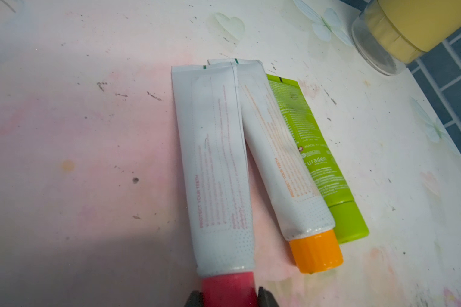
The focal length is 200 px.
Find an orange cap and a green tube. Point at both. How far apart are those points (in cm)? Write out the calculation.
Orange cap: pixel (316, 252), depth ≈ 11.6 cm
Green tube: pixel (317, 161), depth ≈ 15.1 cm
Gap in the image plane ≈ 5.3 cm
Depth gap = 15.1 - 11.6 = 3.5 cm
Total distance = √(gap in the image plane² + depth gap²) = √(5.3² + 3.5²) = 6.4 cm
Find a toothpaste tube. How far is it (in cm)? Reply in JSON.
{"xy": [216, 173], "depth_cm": 11.2}
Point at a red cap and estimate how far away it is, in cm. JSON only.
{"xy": [226, 301], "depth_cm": 8.4}
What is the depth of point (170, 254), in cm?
10.7
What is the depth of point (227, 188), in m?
0.11
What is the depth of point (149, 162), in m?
0.12
